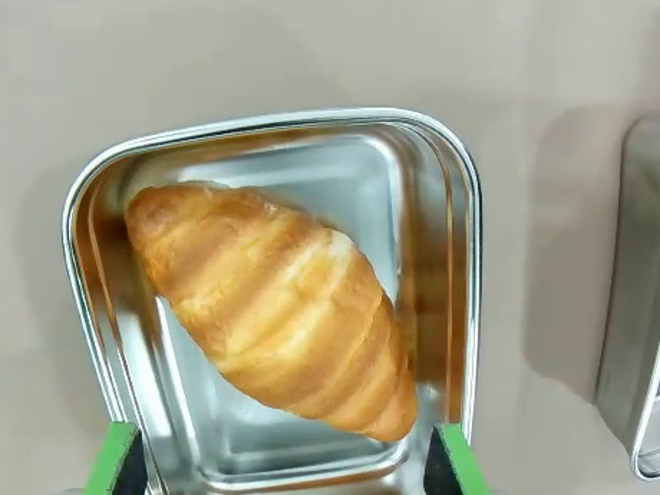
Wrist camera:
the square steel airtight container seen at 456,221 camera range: 0.162m
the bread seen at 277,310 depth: 0.169m
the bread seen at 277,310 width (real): 0.066m
